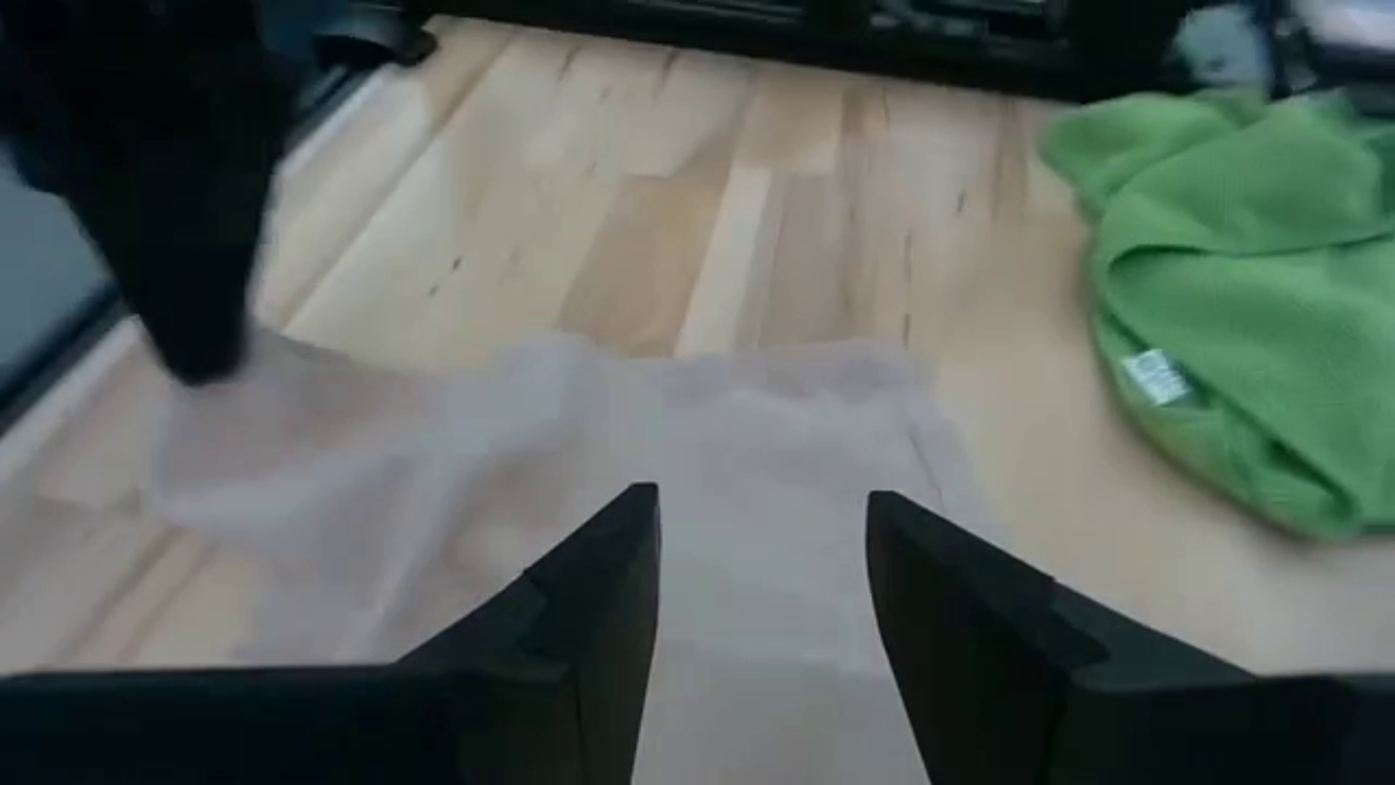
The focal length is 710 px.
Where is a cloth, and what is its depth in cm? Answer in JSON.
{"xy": [1232, 186], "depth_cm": 24.9}
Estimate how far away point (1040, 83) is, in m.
0.346
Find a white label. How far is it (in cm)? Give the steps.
Pixel: (1149, 367)
Opposite edges: (1138, 353), (1175, 399)
Span in pixels = √((1175 − 1138)² + (399 − 353)²) = 59 px
Real span ≈ 1.9 cm
Depth = focal length × real span ÷ span in pixels = 710 × 1.9 ÷ 59 = 22.9 cm
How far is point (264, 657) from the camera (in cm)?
16.6
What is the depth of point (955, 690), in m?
0.077
